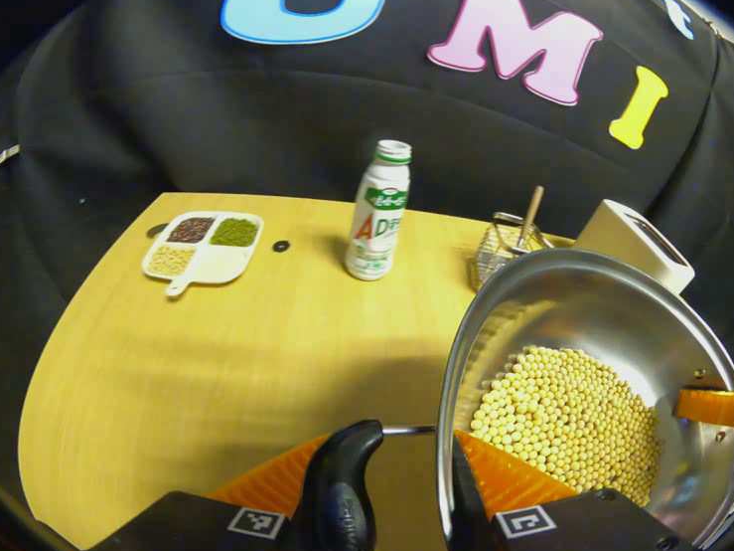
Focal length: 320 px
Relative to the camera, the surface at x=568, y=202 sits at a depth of 71 cm.
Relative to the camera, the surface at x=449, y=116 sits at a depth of 56 cm.
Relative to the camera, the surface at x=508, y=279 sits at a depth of 16 cm.
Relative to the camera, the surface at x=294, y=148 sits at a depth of 57 cm.
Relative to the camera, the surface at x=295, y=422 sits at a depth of 27 cm.
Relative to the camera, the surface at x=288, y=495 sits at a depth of 7 cm.
